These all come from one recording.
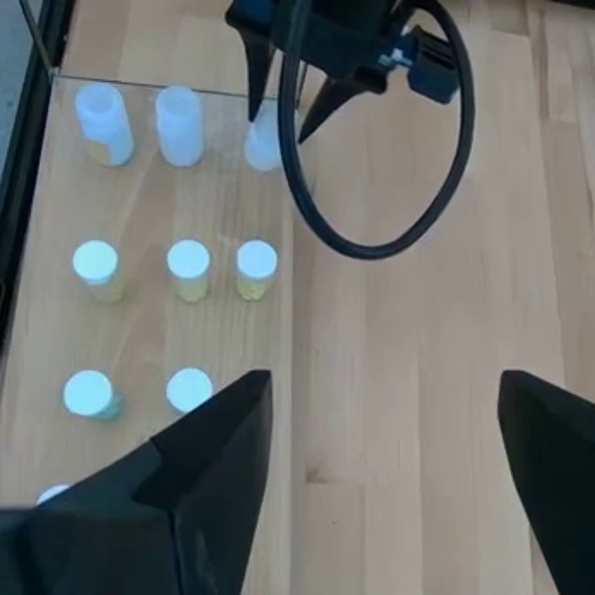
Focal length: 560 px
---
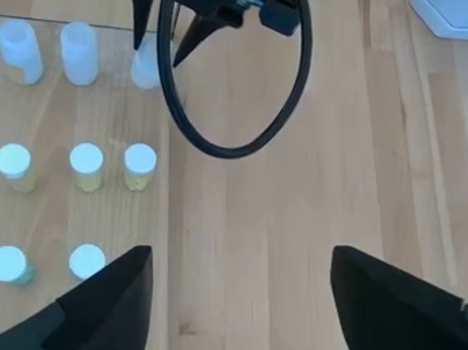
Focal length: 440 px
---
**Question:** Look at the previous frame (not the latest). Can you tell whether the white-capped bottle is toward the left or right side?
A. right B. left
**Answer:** B

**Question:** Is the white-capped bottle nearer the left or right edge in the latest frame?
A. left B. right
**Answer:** A

